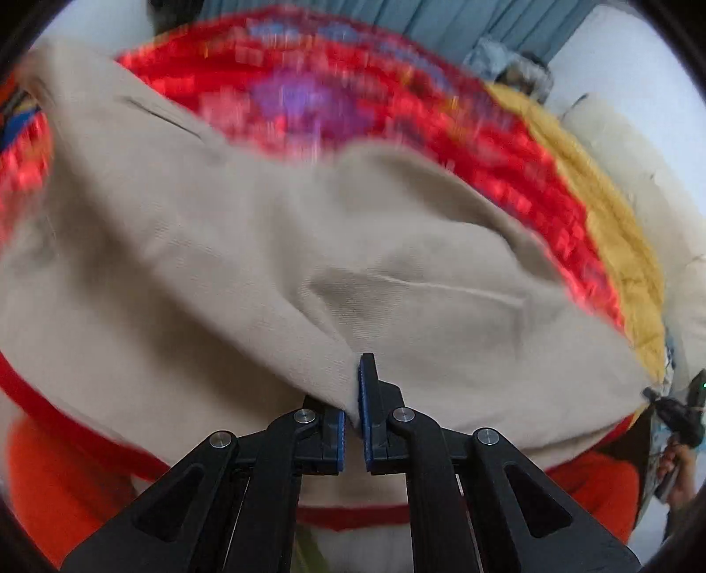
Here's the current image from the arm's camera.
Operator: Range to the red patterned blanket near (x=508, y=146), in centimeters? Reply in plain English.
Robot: The camera sees the red patterned blanket near (x=508, y=146) at a depth of 48.7 cm.
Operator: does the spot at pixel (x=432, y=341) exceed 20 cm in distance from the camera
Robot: nope
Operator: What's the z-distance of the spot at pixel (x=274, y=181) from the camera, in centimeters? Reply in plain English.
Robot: The distance between the lens and the spot at pixel (x=274, y=181) is 16.8 cm.
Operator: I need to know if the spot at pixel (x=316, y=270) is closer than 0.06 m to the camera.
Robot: nope
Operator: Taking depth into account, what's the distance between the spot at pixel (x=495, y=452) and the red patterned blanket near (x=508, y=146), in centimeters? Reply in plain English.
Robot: A string stretched from the spot at pixel (x=495, y=452) to the red patterned blanket near (x=508, y=146) would measure 66.2 cm.
